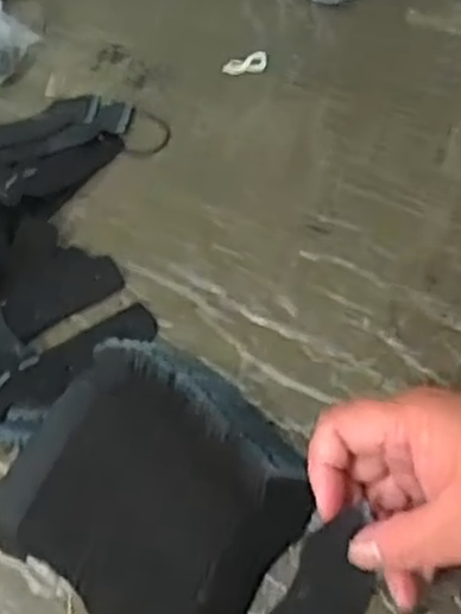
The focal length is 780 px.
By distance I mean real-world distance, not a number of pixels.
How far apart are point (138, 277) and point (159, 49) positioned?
0.828 feet

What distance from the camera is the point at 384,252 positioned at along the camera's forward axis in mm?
503

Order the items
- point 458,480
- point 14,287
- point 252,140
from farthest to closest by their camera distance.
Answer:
point 252,140 > point 14,287 > point 458,480

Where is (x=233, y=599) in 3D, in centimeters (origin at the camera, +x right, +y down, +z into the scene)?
(0.0, 12.8, 38.0)

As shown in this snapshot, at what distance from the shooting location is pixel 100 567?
38.5 centimetres

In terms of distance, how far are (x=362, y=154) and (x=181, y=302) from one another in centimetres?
17.3

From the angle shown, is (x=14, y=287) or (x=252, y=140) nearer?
(x=14, y=287)

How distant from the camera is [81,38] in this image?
0.622 m

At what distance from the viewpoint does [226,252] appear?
0.504 m

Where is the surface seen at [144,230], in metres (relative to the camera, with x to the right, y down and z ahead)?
(-0.057, -0.051, 0.514)

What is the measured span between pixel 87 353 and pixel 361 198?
0.209 meters

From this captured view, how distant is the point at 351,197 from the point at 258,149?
0.077 meters

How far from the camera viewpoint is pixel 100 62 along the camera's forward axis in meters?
0.603

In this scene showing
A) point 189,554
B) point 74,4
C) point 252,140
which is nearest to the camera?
point 189,554

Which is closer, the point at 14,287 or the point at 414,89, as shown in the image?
the point at 14,287

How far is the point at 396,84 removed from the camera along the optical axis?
58.7 cm

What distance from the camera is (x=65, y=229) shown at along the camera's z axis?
519 mm

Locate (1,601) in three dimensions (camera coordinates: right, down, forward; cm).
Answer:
(-11.1, 13.9, 39.8)

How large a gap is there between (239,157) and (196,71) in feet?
0.362

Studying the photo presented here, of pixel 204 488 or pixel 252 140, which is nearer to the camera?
pixel 204 488

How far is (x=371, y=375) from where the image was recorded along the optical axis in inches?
17.89

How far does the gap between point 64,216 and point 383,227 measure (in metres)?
0.211

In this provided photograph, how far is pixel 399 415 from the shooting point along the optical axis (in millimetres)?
355
